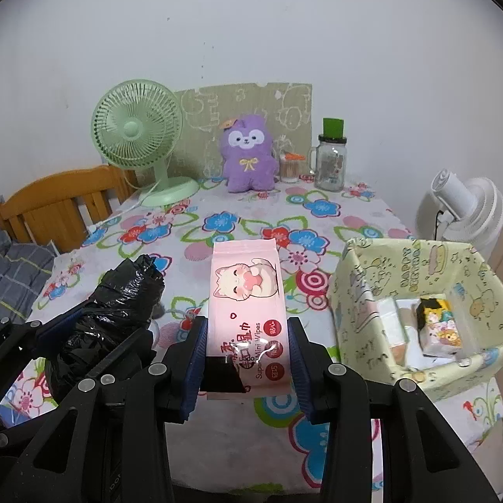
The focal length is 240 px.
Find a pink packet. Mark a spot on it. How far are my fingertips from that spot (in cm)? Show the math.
Where the fingertips would meet: pixel (248, 329), depth ~ 12.9 cm
Pink packet: pixel (247, 329), depth ~ 11.1 cm
Ahead = object depth - fingertip depth = 11.1 - 12.9 = -1.8 cm
Right of the fingertips ~ -0.1 cm
Down from the fingertips ~ -0.5 cm
Distance = sqrt(ahead**2 + right**2 + down**2) = sqrt((-1.8)**2 + (-0.1)**2 + (-0.5)**2) = 1.9 cm
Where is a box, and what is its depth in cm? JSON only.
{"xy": [372, 269], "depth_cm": 23.7}
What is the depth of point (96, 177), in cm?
65.1
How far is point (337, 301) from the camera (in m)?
0.241
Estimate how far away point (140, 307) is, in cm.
13.0
